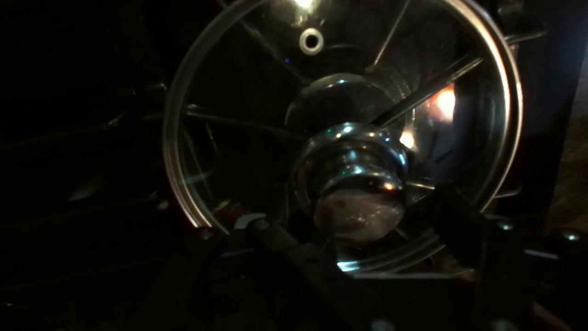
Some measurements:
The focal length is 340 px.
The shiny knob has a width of 5.6cm.
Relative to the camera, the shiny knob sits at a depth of 15.1cm.
